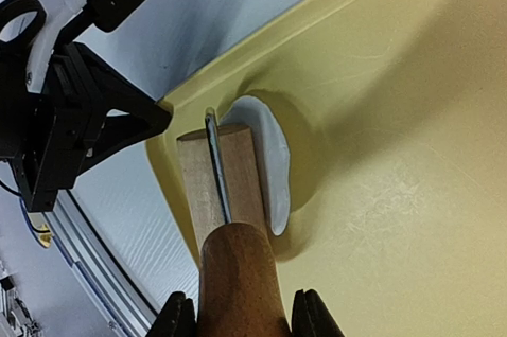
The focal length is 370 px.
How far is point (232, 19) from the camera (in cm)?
20.4
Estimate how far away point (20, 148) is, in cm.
15.5
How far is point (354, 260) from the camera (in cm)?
18.7
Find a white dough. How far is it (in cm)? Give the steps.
Position in the image: (276, 163)
Opposite edges: (237, 98), (290, 208)
Apparent span = √((290 − 237)² + (208 − 98)²) = 122 px
Real span ≈ 6.6 cm
Depth = focal length × real span ÷ apparent span = 370 × 6.6 ÷ 122 = 20.0 cm
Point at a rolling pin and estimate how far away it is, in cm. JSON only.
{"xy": [234, 290], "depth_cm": 7.9}
